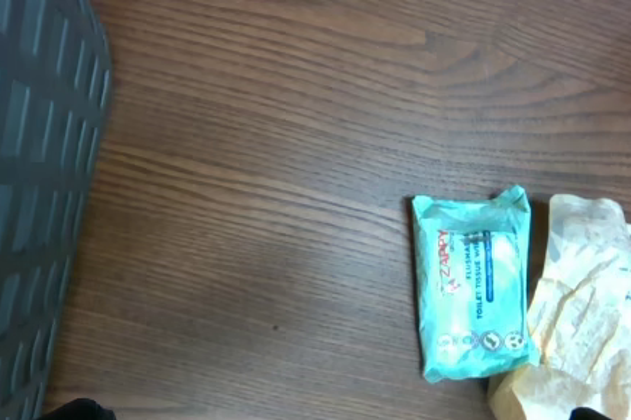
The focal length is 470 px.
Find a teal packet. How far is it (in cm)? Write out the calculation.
Position in the image: (472, 232)
Edges: (470, 201), (481, 376)
Apparent size = √((481 − 470)² + (376 − 201)²) = 175 px
Real size ≈ 11.9 cm
Distance from the camera = focal length × real size ÷ apparent size = 470 × 11.9 ÷ 175 = 32.0 cm
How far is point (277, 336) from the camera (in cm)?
32.4
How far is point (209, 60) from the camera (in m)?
0.302
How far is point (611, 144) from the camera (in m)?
0.338
